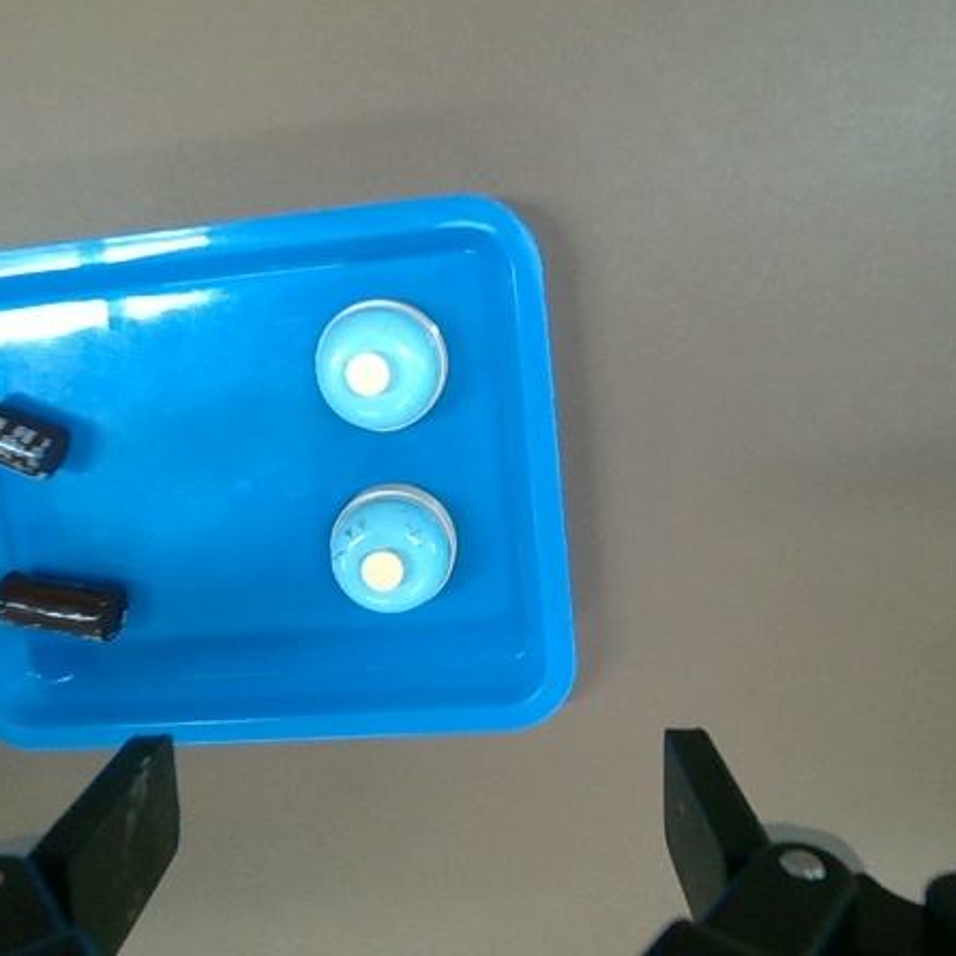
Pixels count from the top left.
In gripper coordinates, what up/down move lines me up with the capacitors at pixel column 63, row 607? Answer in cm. Down: 5.4 centimeters.
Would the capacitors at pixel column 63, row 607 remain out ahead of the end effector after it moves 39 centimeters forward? No.
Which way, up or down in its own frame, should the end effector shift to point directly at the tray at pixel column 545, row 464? Up.
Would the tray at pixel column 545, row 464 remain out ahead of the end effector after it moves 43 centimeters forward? No.
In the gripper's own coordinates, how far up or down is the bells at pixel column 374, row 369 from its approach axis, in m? Up: 0.069 meters.
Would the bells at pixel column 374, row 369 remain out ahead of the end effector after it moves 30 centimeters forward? No.
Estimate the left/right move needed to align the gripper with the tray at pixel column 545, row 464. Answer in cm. Right: 4.6 centimeters.
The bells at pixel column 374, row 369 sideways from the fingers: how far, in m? Left: 0.032 meters.
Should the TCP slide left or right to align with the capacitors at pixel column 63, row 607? Left.
